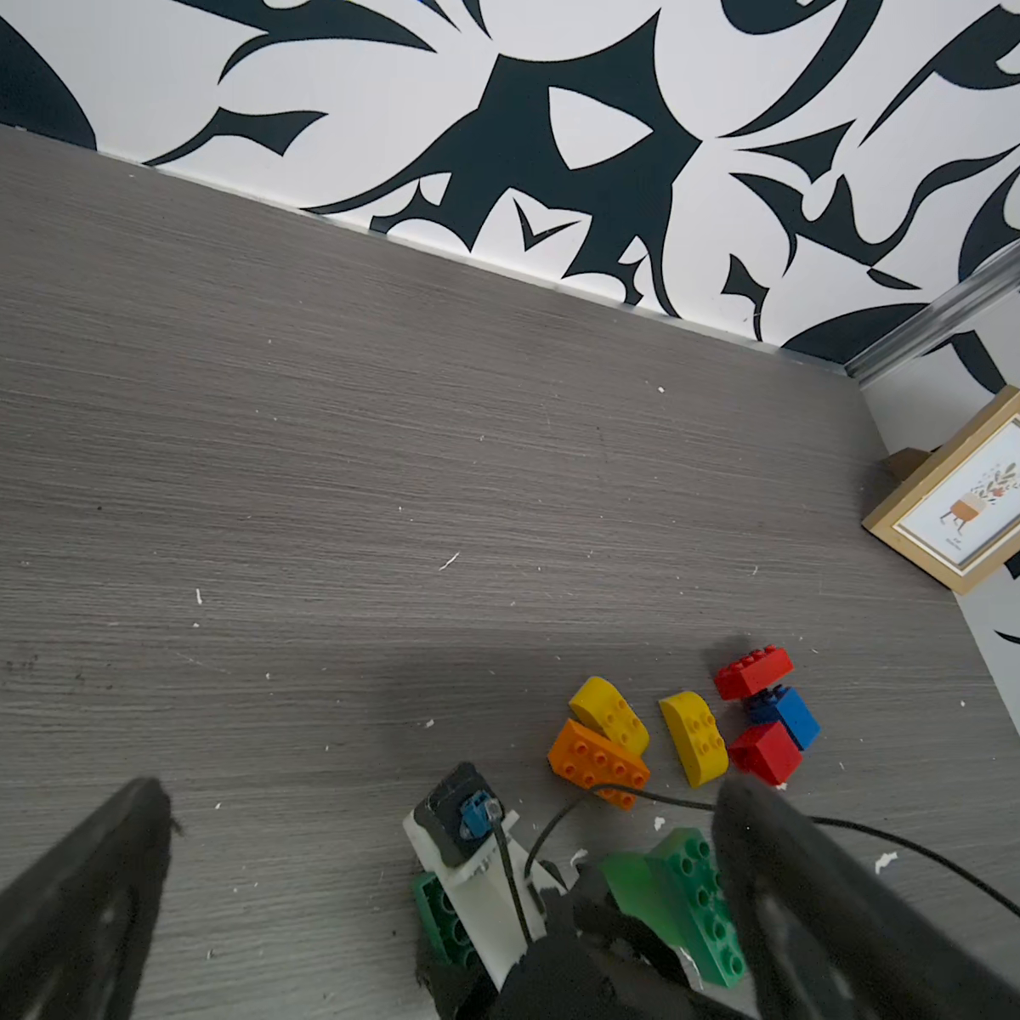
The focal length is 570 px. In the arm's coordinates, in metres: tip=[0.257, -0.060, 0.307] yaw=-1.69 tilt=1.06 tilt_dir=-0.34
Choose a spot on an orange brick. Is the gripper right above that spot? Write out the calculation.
Orange brick: at (597, 763)
Going straight down, the gripper lands at: (252, 851)
Gap right in the image ≈ 0.223 m
Gap up in the image ≈ 0.049 m
Image right, in the arm's axes = (cos(yaw), sin(yaw)) = (cos(-1.69), sin(-1.69)) = (-0.119, -0.993)
Image up, in the arm's axes = (-sin(yaw), cos(yaw)) = (0.993, -0.119)
Move = gap right × image right + gap up × image up = 0.223 × (-0.119, -0.993) + 0.049 × (0.993, -0.119) = (0.022, -0.227) m
New position = tip + move = (0.257, -0.060) + (0.022, -0.227) = (0.279, -0.287) m
Length of the move = √(0.022² + (-0.227)²) = 0.228 m
Lined up (within 0.02 m)? 0.228 ≥ 0.02, so no
